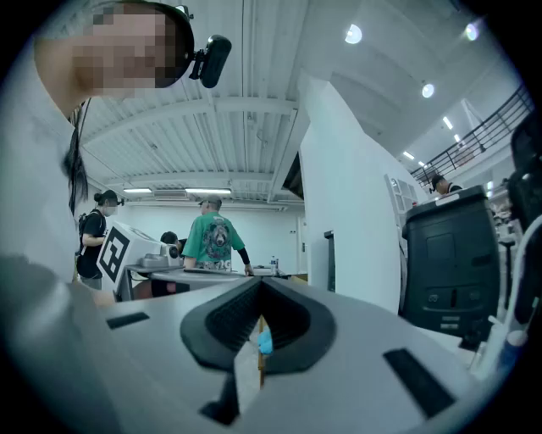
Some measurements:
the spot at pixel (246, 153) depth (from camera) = 2.17 m
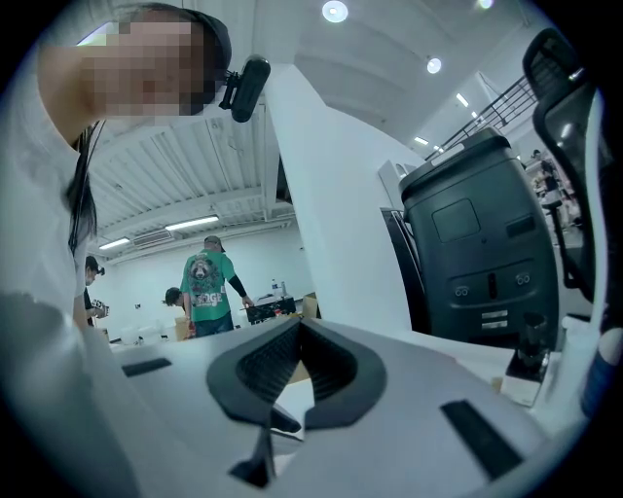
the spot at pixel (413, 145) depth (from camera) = 3.82 m
